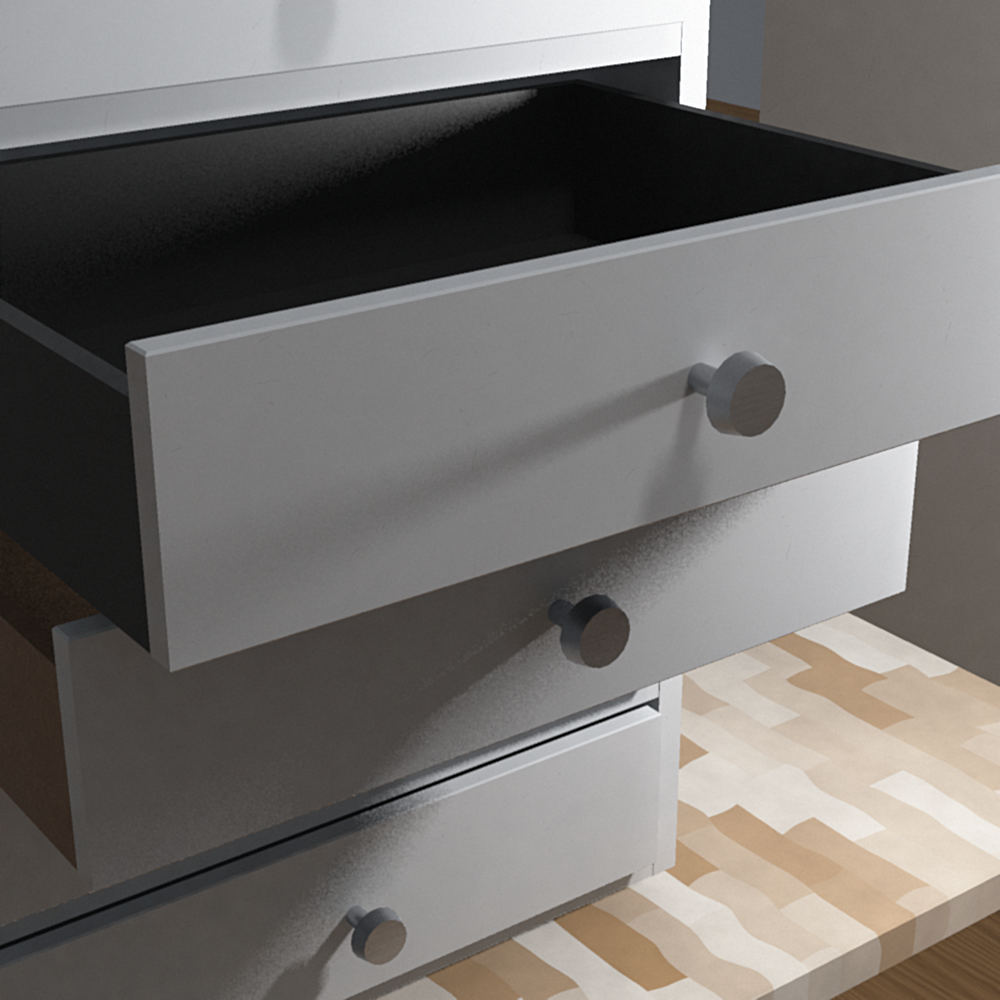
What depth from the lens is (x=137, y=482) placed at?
519mm

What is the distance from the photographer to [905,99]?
7.218ft

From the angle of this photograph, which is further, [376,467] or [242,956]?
[242,956]

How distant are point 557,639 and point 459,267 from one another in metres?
0.247

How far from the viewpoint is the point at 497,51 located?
0.828m

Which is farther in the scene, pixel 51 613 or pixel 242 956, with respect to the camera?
pixel 242 956

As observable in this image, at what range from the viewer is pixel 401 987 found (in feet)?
3.203

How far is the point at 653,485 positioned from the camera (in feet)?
2.041

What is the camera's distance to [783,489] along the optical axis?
771mm

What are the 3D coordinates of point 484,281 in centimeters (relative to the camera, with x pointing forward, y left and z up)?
(55.5, 0.5, 6.4)

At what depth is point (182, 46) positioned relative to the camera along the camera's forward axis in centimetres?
72.6

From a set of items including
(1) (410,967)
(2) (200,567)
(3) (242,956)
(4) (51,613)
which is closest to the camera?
(2) (200,567)

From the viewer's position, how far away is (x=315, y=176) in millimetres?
859

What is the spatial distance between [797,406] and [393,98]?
20.35 inches

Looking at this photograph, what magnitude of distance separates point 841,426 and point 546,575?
0.402 ft

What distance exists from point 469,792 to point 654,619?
23.1 cm

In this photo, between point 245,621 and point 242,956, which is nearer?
point 245,621

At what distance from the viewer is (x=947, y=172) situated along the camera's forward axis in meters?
0.755

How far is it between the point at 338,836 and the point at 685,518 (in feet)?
0.876

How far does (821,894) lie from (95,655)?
56.9cm

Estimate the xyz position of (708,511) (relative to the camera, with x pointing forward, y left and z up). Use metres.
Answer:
(0.749, -0.082, -0.005)

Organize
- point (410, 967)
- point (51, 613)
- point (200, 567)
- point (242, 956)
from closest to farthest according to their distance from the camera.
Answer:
point (200, 567) < point (51, 613) < point (242, 956) < point (410, 967)

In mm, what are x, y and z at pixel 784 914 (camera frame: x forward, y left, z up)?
(1034, -155, -225)
